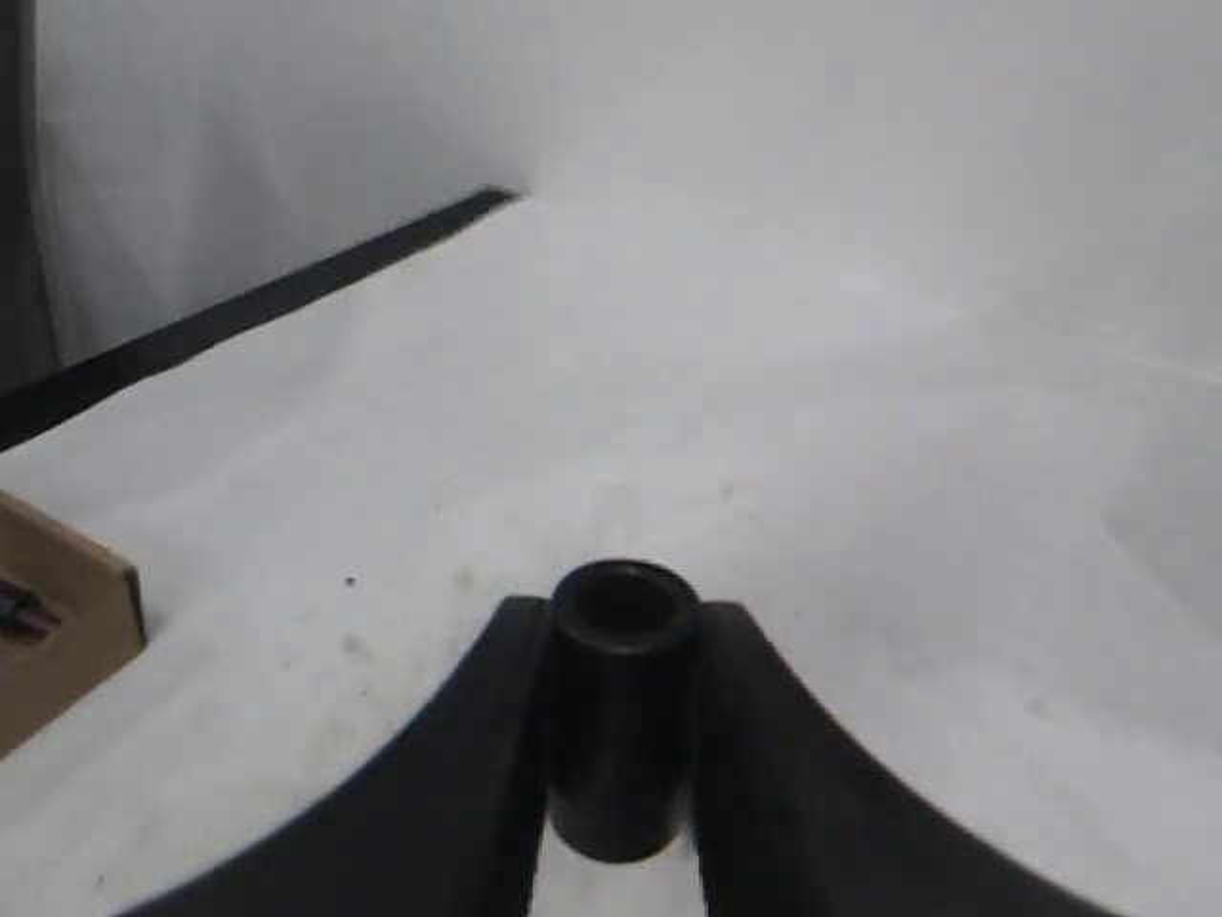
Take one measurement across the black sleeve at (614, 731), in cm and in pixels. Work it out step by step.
Actual size ≈ 3.6 cm
Opposite edges: (602, 862), (631, 560)
Size in the image = √((631 - 602)² + (862 - 560)²) = 303 px
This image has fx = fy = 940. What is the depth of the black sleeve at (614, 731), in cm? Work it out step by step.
Depth = focal length × actual size / size in the image = 940 × 3.6 / 303 = 11.2 cm
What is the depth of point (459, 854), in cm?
6.5
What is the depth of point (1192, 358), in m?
0.64
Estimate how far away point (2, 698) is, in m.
0.33
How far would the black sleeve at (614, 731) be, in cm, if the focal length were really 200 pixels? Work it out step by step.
Depth = focal length × actual size / size in the image = 200 × 3.6 / 303 = 2.4 cm
